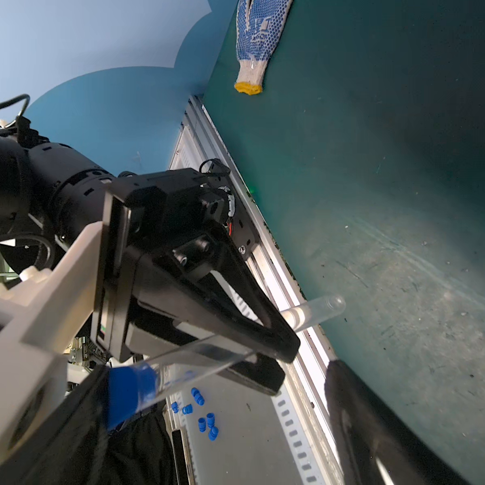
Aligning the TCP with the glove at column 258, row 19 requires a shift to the right.
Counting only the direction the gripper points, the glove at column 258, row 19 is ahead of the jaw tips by 16.2 in.
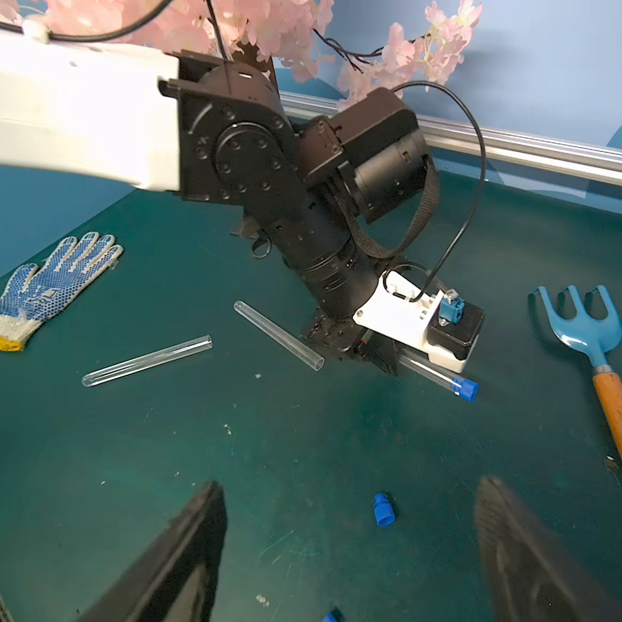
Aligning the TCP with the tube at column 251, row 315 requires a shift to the left.
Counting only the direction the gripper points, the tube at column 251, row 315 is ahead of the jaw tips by 13.9 in.
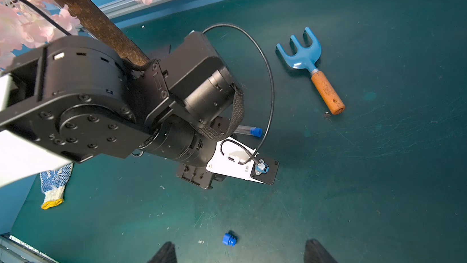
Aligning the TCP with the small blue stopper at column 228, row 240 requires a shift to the left.
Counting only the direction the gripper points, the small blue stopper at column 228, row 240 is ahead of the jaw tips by 6.1 in.
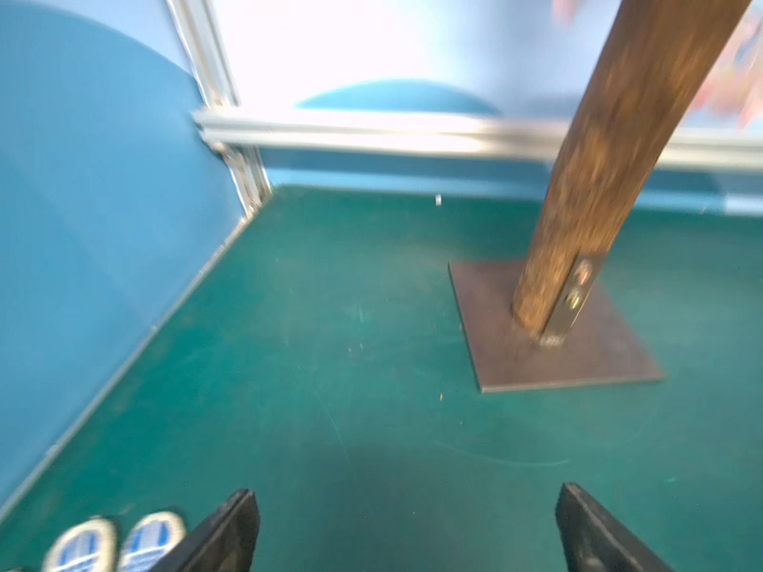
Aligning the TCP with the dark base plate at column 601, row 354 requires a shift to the right.
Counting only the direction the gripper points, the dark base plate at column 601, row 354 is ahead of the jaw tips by 5.7 in.
